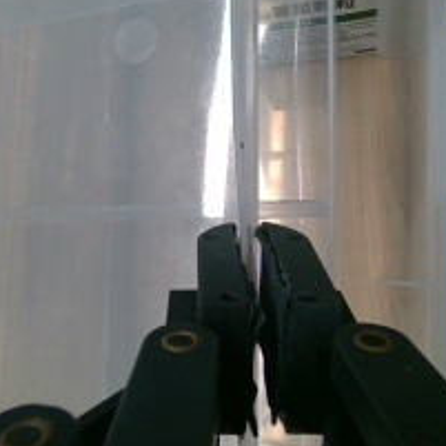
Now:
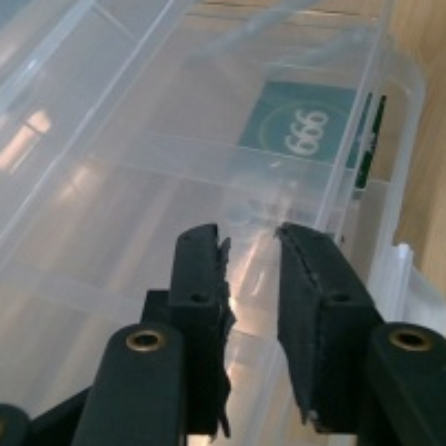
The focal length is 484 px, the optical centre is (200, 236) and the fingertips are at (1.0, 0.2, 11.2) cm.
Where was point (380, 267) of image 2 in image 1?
[442, 54]
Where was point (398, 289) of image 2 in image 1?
out of view
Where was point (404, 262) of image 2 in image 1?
out of view
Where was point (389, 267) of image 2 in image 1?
out of view
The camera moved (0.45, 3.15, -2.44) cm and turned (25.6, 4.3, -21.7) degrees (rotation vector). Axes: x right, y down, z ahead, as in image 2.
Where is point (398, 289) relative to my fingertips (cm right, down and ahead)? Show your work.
Match in image 1: out of view, so can't triangulate
Depth by eye: about 19.3 cm
Right of the camera = (x - centre x) * depth / focal length = (398 - 200) * 19.3 / 484 = 7.9 cm
Down from the camera = (y - centre y) * depth / focal length = (289 - 236) * 19.3 / 484 = 2.1 cm
Offset = (right, down, depth) - fingertips = (7.9, 2.1, 19.3) - (1.0, 0.2, 11.2) = (6.9, 1.9, 8.1) cm
Between the fingers? no
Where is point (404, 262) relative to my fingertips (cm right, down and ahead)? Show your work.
Match in image 1: out of view, so can't triangulate
Depth by eye: about 19.7 cm
Right of the camera = (x - centre x) * depth / focal length = (404 - 200) * 19.7 / 484 = 8.3 cm
Down from the camera = (y - centre y) * depth / focal length = (262 - 236) * 19.7 / 484 = 1.1 cm
Offset = (right, down, depth) - fingertips = (8.3, 1.1, 19.7) - (1.0, 0.2, 11.2) = (7.3, 0.9, 8.5) cm
Between the fingers? no
